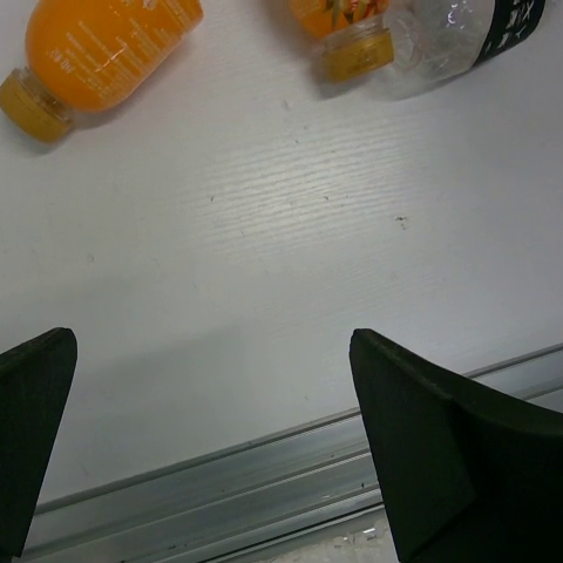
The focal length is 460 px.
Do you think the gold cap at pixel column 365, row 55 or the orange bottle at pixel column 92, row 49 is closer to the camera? orange bottle
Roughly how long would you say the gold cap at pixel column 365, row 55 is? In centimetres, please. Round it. 4
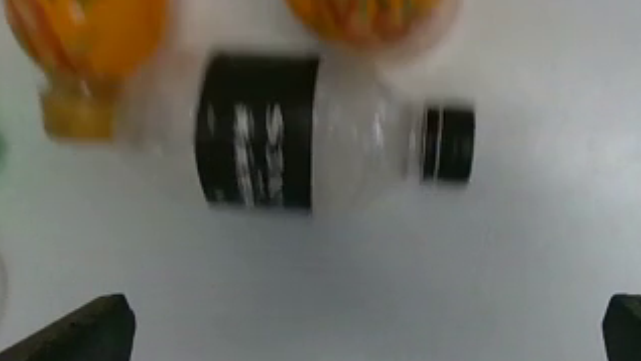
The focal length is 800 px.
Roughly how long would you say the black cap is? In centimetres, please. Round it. 3
